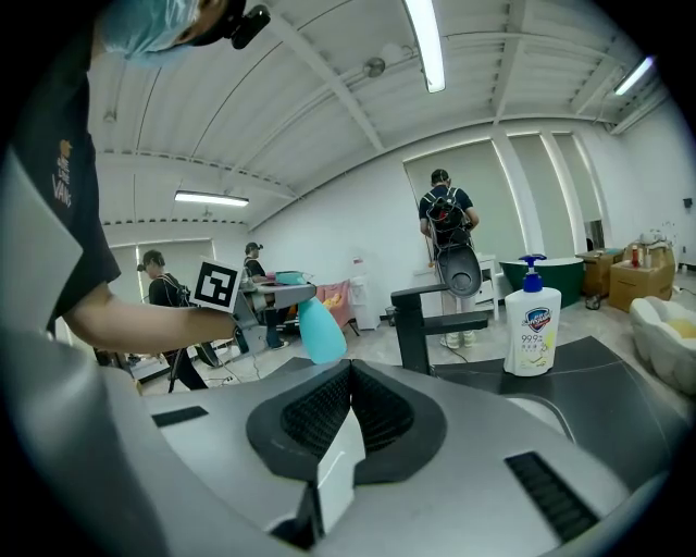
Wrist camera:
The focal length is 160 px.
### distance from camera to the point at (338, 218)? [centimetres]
around 283 cm

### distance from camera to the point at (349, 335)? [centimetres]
around 246 cm

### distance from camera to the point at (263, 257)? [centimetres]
around 382 cm

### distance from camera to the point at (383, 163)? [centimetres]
around 235 cm

